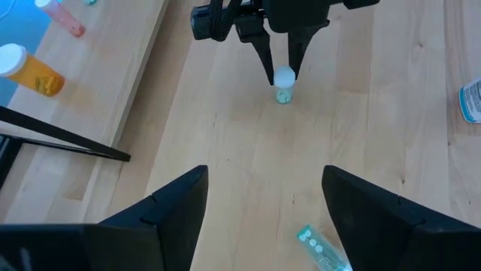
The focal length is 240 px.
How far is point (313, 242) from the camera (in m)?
0.280
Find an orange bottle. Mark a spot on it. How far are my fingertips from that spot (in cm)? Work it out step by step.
Where the fingertips would meet: pixel (265, 180), depth ~ 11.0 cm
Orange bottle: pixel (22, 68), depth ~ 30.8 cm
Forward = object depth - fingertip depth = 30.8 - 11.0 = 19.8 cm
Right of the fingertips ~ -29.1 cm
Down from the fingertips ~ -10.8 cm
Straight-line distance = sqrt(forward**2 + right**2 + down**2) = sqrt(19.8**2 + (-29.1)**2 + (-10.8)**2) = 36.8 cm
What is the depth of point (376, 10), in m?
0.371
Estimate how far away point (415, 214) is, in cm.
6.3
